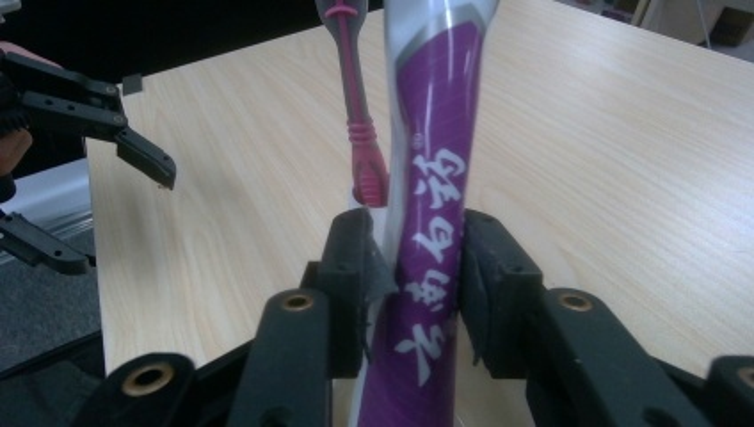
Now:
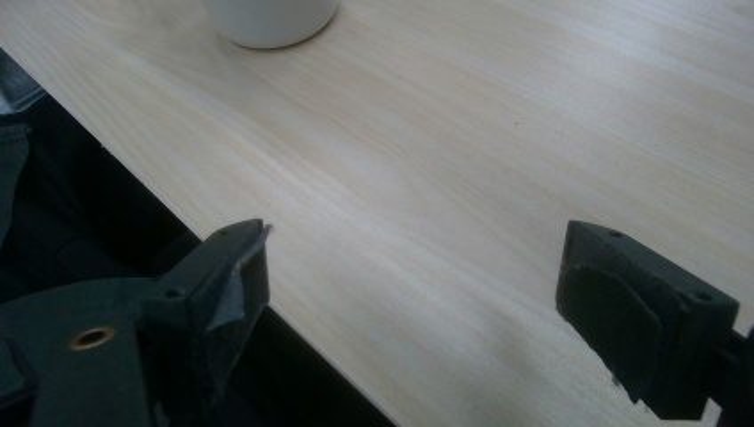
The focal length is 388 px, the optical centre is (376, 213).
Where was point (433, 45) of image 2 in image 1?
out of view
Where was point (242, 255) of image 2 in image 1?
on the gripper
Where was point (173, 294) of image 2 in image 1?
on the gripper
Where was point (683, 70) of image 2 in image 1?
out of view
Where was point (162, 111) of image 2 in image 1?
out of view
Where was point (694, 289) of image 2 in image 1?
on the gripper
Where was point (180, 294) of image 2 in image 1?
on the gripper
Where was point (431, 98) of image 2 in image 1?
out of view
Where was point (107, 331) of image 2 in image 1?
on the gripper
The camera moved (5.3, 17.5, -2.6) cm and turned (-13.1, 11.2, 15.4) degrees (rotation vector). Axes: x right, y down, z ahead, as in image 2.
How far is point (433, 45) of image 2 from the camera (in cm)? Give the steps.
Match in image 1: out of view, so can't triangulate
Estimated depth ≈ 19.6 cm
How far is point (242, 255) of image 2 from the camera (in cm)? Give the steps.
Match in image 1: it moves with the camera, so can't triangulate
Estimated depth ≈ 8.3 cm
